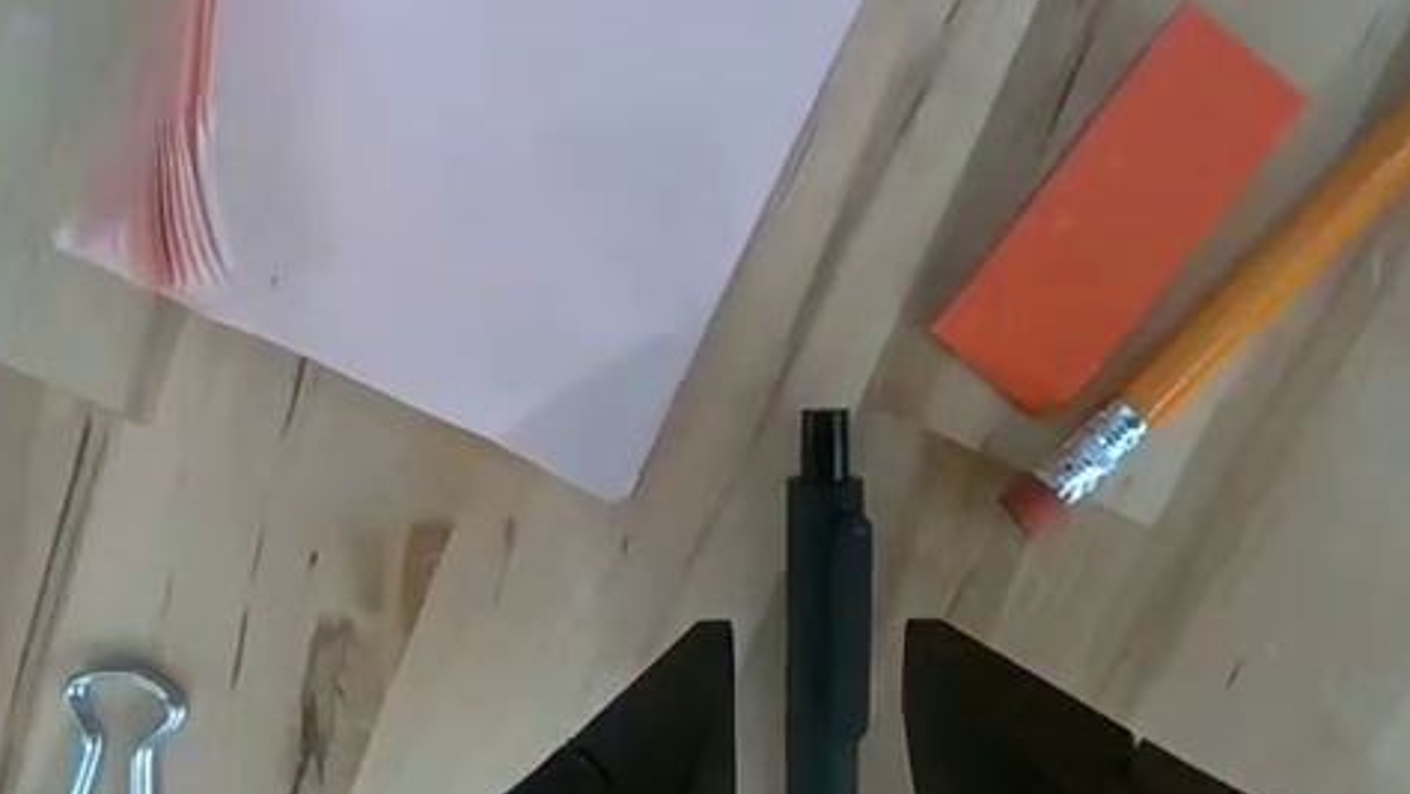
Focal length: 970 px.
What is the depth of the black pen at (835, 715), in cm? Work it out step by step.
Actual span ≈ 1.1 cm
Edges: (786, 715), (867, 715)
Span in the image = 867 − 786 = 81 px
Distance = focal length × actual span ÷ span in the image = 970 × 1.1 ÷ 81 = 13.2 cm
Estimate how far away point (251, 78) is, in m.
0.12
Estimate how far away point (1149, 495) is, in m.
0.13
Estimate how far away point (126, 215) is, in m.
0.11
